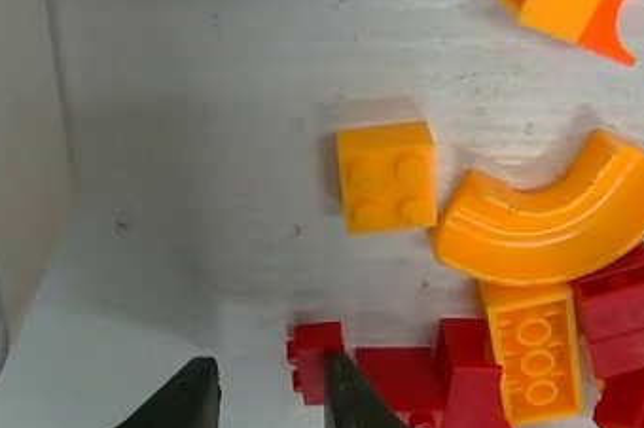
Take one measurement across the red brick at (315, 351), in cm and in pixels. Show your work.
Real size ≈ 1.8 cm
Edge pixels: (315, 322), (315, 404)
Size in pixels = 404 − 322 = 82 px
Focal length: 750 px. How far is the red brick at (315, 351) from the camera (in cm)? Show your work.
Depth = focal length × real size / size in pixels = 750 × 1.8 / 82 = 16.5 cm
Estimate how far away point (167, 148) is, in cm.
13.2
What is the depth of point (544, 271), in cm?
13.5
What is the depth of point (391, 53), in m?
0.12
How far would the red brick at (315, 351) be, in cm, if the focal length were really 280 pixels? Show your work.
Depth = focal length × real size / size in pixels = 280 × 1.8 / 82 = 6.1 cm
